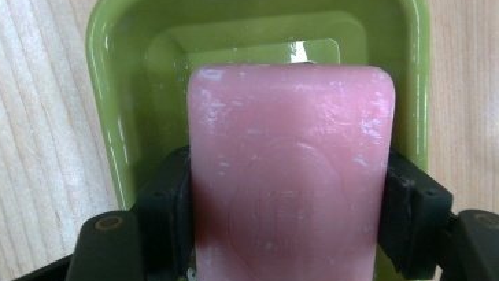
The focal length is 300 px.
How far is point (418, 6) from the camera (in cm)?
7.2
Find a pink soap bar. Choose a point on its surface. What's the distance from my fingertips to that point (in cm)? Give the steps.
Where the fingertips would meet: pixel (287, 180), depth ≈ 11.2 cm
Pink soap bar: pixel (291, 121), depth ≈ 6.4 cm
Forward = object depth − fingertip depth = 6.4 − 11.2 = -4.8 cm
Right of the fingertips ≈ -0.3 cm
Down from the fingertips ≈ -1.6 cm
Straight-line distance = √(forward² + right² + down²) = √((-4.8)² + (-0.3)² + (-1.6)²) = 5.1 cm
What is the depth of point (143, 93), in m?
0.087
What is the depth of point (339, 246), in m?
0.074
